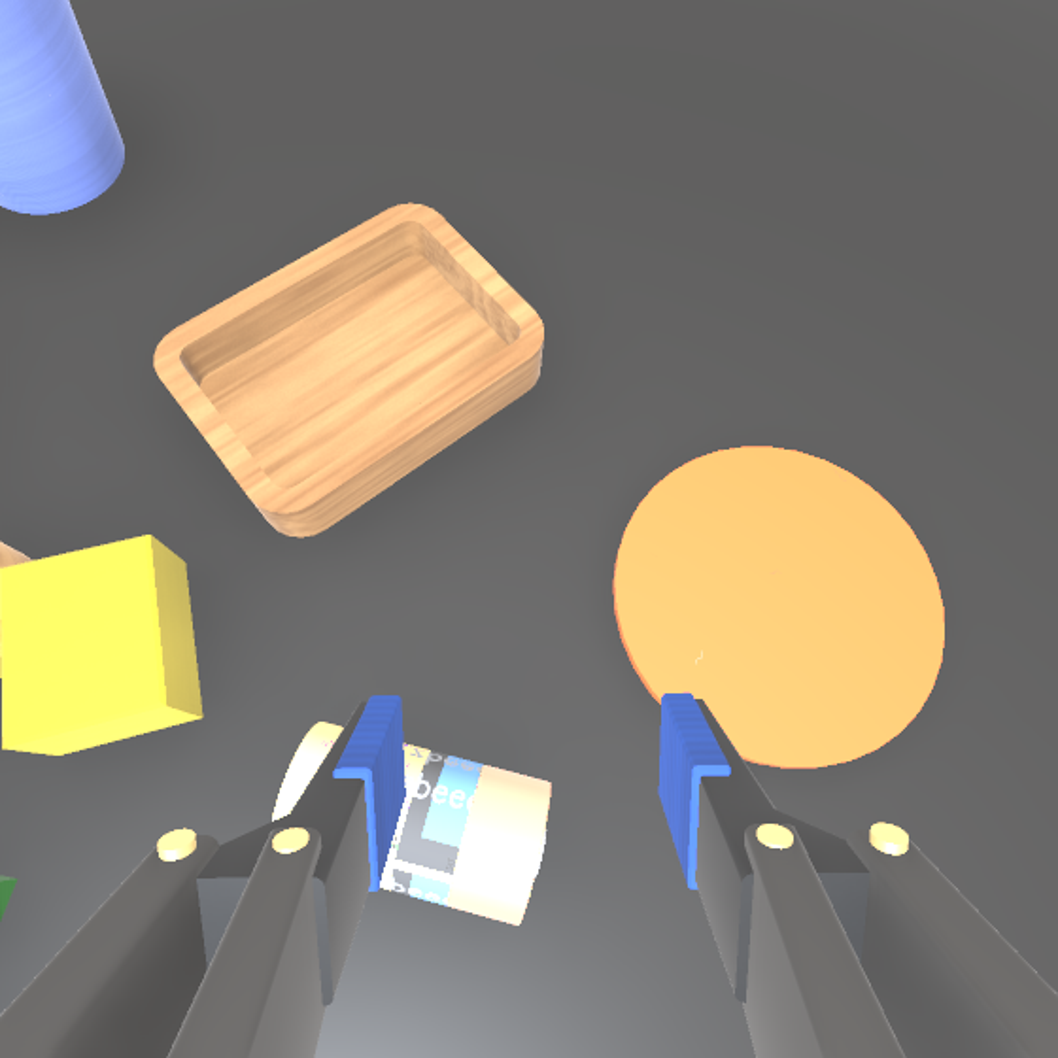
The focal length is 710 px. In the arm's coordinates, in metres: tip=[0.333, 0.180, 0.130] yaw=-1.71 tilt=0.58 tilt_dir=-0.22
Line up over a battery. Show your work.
Battery: pixel (450, 828)
Where the gripper would land: (521, 763)
Offset right in the image: about -0.017 m
Offset up in the image: about -0.016 m
Image right, in the arm's axes = (cos(yaw), sin(yaw)) = (cos(-1.71), sin(-1.71)) = (-0.139, -0.990)
Image up, in the arm's axes = (-sin(yaw), cos(yaw)) = (0.990, -0.139)
Move = offset right * image right + offset up * image up = -0.017 * (-0.139, -0.990) + (-0.016) * (0.990, -0.139) = (-0.013, 0.019) m
Target = tip + move = (0.333, 0.180) + (-0.013, 0.019) = (0.320, 0.199) m
Length of the move = sqrt((-0.013)^2 + 0.019^2) = 0.023 m
Lined up before the move (within 0.02 m)? 0.023 >= 0.02, so no
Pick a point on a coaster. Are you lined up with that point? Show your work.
Coaster: pixel (781, 605)
Where the gripper would land: (521, 763)
Offset right in the image: about 0.079 m
Offset up in the image: about 0.044 m
Image right, in the arm's axes = (cos(yaw), sin(yaw)) = (cos(-1.71), sin(-1.71)) = (-0.139, -0.990)
Image up, in the arm's axes = (-sin(yaw), cos(yaw)) = (0.990, -0.139)
Move = offset right * image right + offset up * image up = 0.079 * (-0.139, -0.990) + 0.044 * (0.990, -0.139) = (0.033, -0.084) m
Target = tip + move = (0.333, 0.180) + (0.033, -0.084) = (0.366, 0.096) m
Length of the move = sqrt(0.033^2 + (-0.084)^2) = 0.090 m
Lined up (within 0.02 m)? 0.090 >= 0.02, so no
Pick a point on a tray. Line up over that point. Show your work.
Tray: pixel (352, 365)
Where the gripper would land: (521, 763)
Offset right in the image: about -0.055 m
Offset up in the image: about 0.128 m
Image right, in the arm's axes = (cos(yaw), sin(yaw)) = (cos(-1.71), sin(-1.71)) = (-0.139, -0.990)
Image up, in the arm's axes = (-sin(yaw), cos(yaw)) = (0.990, -0.139)
Move = offset right * image right + offset up * image up = -0.055 * (-0.139, -0.990) + 0.128 * (0.990, -0.139) = (0.134, 0.037) m
Target = tip + move = (0.333, 0.180) + (0.134, 0.037) = (0.467, 0.217) m
Length of the move = sqrt(0.134^2 + 0.037^2) = 0.139 m
Lined up before the move (within 0.02 m)? 0.139 >= 0.02, so no
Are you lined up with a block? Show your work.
Block: pixel (97, 647)
Where the gripper would land: (521, 763)
Offset right in the image: about -0.107 m
Offset up in the image: about 0.027 m
Image right, in the arm's axes = (cos(yaw), sin(yaw)) = (cos(-1.71), sin(-1.71)) = (-0.139, -0.990)
Image up, in the arm's axes = (-sin(yaw), cos(yaw)) = (0.990, -0.139)
Move = offset right * image right + offset up * image up = -0.107 * (-0.139, -0.990) + 0.027 * (0.990, -0.139) = (0.042, 0.102) m
Target = tip + move = (0.333, 0.180) + (0.042, 0.102) = (0.375, 0.282) m
Length of the move = sqrt(0.042^2 + 0.102^2) = 0.110 m
Lined up (within 0.02 m)? 0.110 >= 0.02, so no
